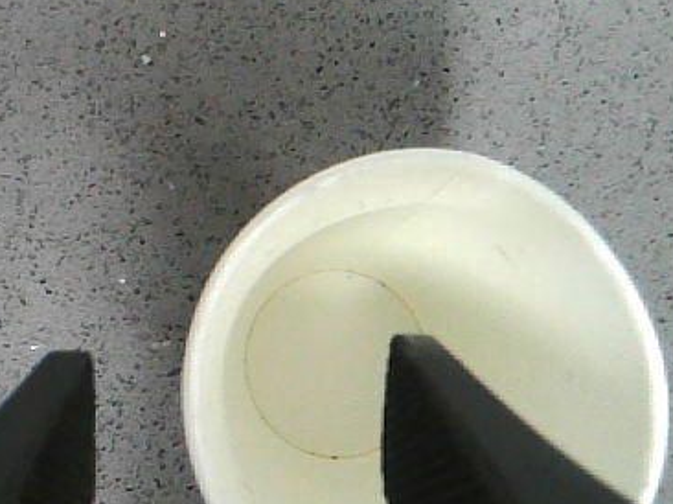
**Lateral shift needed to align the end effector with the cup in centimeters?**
Best guess: 5.0cm right.

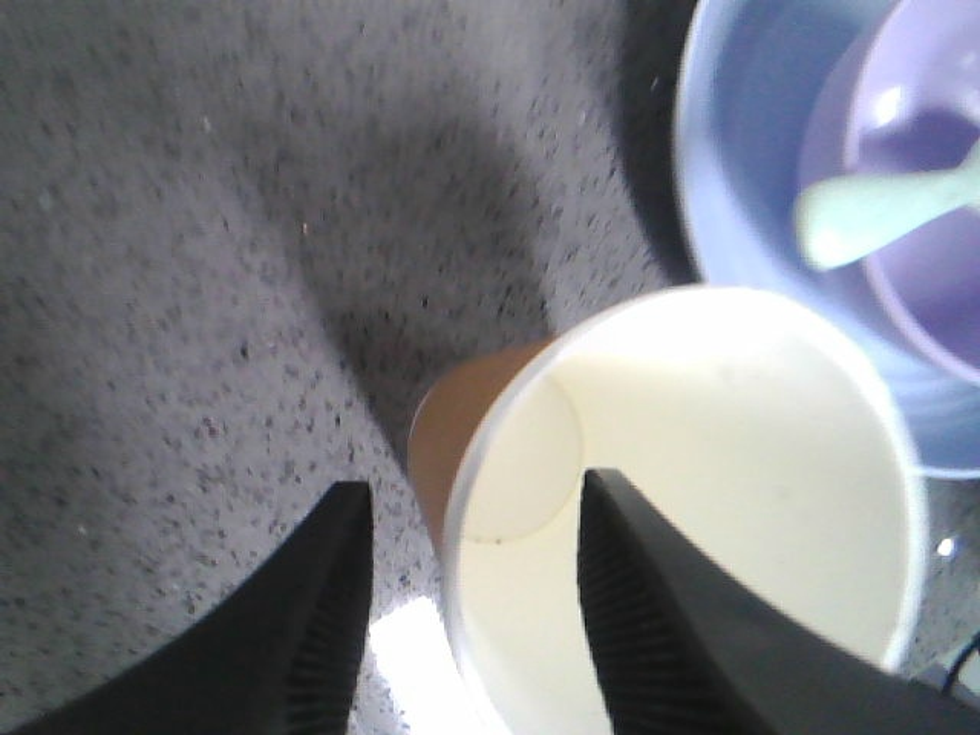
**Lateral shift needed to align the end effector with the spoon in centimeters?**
Best guess: 9.2cm right.

